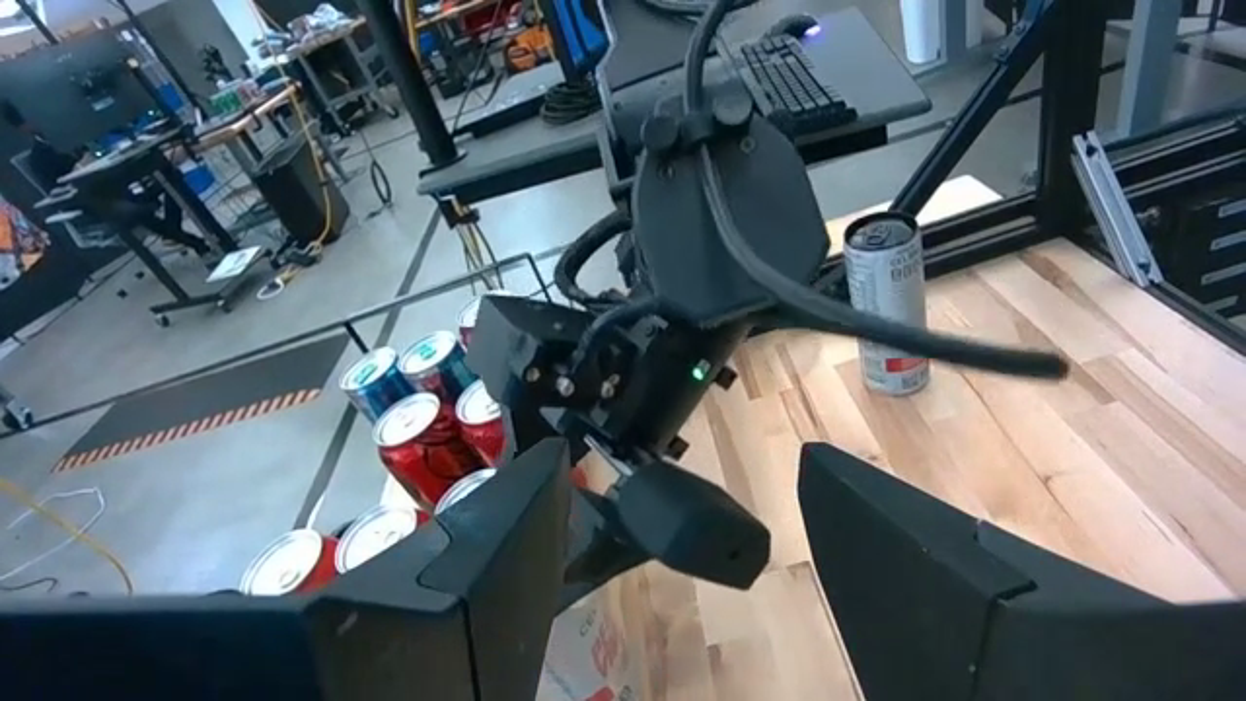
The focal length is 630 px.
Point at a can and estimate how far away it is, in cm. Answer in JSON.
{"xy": [374, 382], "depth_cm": 51.4}
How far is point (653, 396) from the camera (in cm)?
27.1
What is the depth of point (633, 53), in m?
0.30
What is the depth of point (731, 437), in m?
0.58
